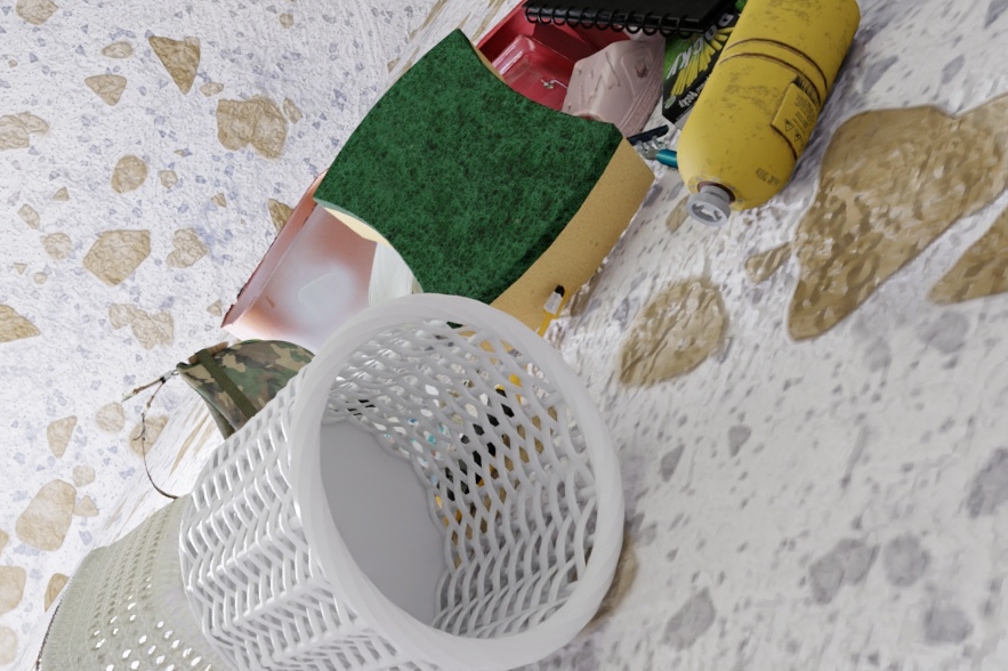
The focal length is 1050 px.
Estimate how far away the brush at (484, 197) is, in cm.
86.1
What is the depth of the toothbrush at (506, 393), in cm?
75.5
